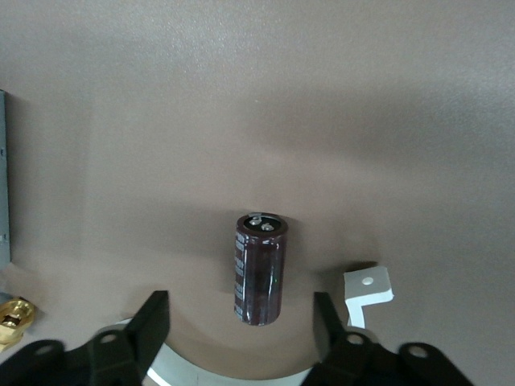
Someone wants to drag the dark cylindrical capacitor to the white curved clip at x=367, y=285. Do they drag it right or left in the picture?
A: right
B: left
A
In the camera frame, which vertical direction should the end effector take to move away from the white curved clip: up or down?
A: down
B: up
A
